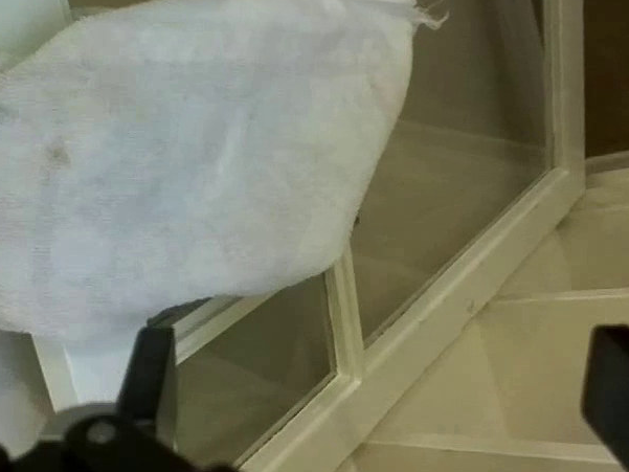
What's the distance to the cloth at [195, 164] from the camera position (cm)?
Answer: about 37.5 cm
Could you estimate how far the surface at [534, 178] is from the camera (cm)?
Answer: about 109.1 cm
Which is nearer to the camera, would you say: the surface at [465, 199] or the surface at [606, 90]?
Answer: the surface at [465, 199]
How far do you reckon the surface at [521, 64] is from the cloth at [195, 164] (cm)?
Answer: about 77.9 cm
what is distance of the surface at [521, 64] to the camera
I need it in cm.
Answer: about 105.4 cm
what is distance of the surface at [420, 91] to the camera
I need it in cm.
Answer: about 79.8 cm
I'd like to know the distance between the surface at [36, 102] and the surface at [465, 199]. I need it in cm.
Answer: about 65.4 cm
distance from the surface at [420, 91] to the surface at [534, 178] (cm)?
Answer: about 35.8 cm
